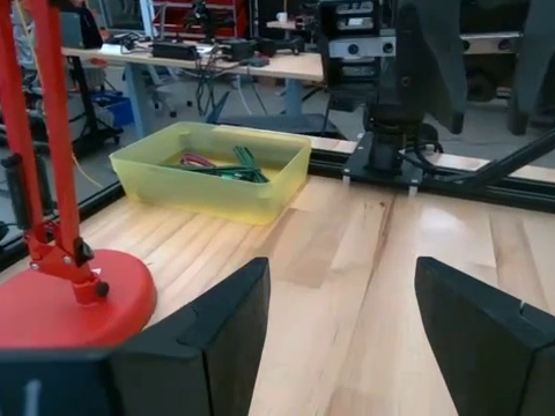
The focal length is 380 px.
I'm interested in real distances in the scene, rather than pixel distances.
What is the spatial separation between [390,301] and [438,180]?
0.268m

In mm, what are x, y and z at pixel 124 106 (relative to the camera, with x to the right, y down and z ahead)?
(-1289, -857, 3301)

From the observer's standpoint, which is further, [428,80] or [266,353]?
[266,353]

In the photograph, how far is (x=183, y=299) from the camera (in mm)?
390

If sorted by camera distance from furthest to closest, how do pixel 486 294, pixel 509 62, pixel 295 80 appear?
pixel 295 80 → pixel 509 62 → pixel 486 294

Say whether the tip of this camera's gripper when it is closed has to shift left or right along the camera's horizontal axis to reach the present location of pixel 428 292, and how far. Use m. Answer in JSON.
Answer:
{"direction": "right", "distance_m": 0.019}

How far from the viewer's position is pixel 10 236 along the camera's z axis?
1.524 ft

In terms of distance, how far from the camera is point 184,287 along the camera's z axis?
407 mm

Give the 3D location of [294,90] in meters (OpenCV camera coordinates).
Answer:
(0.101, -0.679, 2.172)

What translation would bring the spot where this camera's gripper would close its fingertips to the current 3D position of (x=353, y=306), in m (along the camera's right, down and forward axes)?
(0.057, 0.080, 0.263)

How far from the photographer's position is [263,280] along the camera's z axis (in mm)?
93

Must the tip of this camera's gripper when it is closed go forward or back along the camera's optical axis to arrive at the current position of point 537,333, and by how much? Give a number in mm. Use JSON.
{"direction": "back", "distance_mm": 49}

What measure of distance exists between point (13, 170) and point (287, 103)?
6.722ft

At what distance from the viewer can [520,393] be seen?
0.192 ft

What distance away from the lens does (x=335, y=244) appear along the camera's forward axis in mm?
465

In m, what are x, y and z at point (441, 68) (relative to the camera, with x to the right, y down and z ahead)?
(0.073, -0.062, 0.160)

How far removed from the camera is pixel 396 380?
0.978 ft

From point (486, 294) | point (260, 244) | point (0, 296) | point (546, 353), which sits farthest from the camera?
point (260, 244)

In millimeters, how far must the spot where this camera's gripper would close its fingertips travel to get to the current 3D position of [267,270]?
24

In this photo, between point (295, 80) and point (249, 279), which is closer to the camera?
point (249, 279)

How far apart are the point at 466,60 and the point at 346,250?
0.291 metres

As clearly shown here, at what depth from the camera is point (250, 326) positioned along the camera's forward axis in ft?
0.275

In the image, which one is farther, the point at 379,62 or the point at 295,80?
the point at 295,80

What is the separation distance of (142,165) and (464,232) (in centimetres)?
44.1

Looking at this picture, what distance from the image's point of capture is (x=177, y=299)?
0.390 metres

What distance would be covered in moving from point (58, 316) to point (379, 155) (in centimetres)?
46.6
